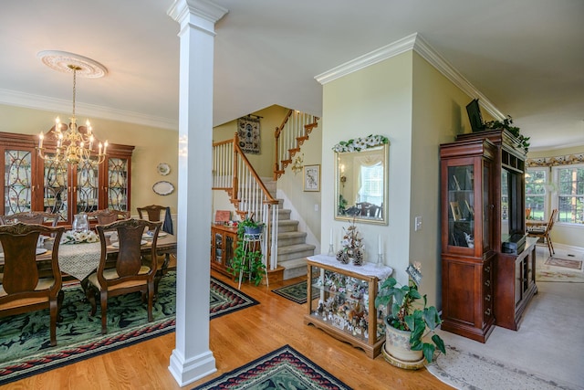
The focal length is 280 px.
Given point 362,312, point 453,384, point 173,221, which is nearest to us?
point 453,384

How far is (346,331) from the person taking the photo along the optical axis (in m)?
2.58

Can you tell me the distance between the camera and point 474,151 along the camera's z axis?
8.83 ft

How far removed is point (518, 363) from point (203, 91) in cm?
331

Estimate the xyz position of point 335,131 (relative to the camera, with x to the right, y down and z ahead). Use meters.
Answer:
(0.49, -0.71, 3.12)

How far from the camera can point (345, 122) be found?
9.94ft

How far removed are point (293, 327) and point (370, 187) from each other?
5.29ft

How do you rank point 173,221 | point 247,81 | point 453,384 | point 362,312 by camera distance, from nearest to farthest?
point 453,384
point 362,312
point 247,81
point 173,221

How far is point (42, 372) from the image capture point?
6.76 feet

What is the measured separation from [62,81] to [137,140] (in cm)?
165

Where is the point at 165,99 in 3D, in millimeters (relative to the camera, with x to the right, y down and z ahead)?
(-1929, -1463, 4250)

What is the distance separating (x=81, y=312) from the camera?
3.03 metres

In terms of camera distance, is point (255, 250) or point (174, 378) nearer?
point (174, 378)

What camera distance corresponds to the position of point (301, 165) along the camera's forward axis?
18.1ft

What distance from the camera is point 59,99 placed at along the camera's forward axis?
4.34m

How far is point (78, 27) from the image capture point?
7.84ft

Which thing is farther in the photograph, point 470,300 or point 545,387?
point 470,300

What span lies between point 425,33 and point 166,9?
6.99 ft

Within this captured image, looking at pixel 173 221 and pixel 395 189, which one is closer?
pixel 395 189

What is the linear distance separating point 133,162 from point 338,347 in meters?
4.74

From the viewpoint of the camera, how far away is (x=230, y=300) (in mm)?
3428

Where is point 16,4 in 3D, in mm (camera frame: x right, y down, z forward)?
(-2059, -1428, 2084)

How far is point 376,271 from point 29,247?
2911mm
